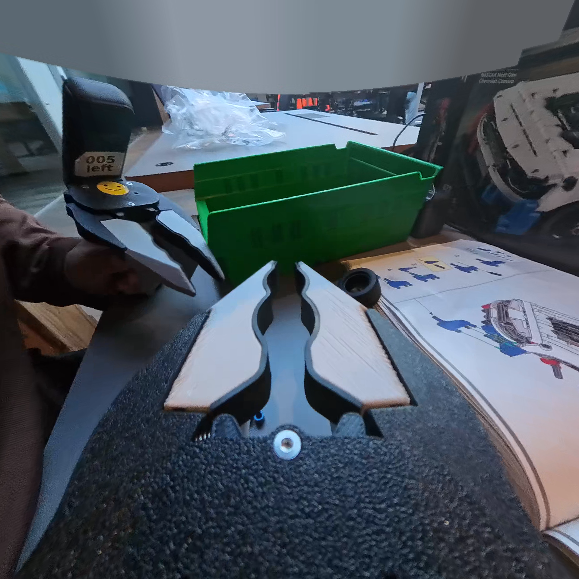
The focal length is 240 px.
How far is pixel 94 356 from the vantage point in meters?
0.237

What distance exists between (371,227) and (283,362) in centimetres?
20.9

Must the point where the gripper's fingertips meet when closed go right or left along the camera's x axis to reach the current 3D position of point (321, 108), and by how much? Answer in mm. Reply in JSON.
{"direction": "right", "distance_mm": 487}

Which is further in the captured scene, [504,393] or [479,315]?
[479,315]

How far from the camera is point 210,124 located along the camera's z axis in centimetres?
58.5

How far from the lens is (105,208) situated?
0.215 meters

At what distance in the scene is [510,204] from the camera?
0.299 meters

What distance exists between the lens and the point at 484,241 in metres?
0.340

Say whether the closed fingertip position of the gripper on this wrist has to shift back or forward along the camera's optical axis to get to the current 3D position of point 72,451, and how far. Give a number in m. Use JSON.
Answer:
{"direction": "forward", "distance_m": 0.022}

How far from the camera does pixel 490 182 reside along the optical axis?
1.036ft

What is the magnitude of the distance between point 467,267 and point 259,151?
0.497m

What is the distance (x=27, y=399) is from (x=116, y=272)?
13.2 cm

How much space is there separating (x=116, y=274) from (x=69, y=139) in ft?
0.435

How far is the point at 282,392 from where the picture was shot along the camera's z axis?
0.198m

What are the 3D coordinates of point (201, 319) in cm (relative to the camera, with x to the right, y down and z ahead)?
(-3.3, 1.1, 9.1)

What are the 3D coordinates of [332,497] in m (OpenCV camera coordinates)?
(0.008, 0.038, 0.044)

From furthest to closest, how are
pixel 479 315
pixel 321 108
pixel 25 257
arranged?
pixel 321 108
pixel 25 257
pixel 479 315

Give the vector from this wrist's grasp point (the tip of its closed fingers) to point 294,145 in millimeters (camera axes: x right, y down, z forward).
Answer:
(13, -340, 446)

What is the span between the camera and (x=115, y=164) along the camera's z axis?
9.29 inches

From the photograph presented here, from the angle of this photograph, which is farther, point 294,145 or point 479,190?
point 294,145

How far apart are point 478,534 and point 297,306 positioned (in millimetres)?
234

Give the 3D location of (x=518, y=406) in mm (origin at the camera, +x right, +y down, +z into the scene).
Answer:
(136, 70, 145)

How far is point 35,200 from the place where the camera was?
9.193ft

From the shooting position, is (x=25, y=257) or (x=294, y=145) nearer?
(x=25, y=257)

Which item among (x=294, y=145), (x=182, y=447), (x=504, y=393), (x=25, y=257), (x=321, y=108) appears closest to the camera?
(x=182, y=447)

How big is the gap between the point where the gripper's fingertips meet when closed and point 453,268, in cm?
22.7

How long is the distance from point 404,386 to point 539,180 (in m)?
0.345
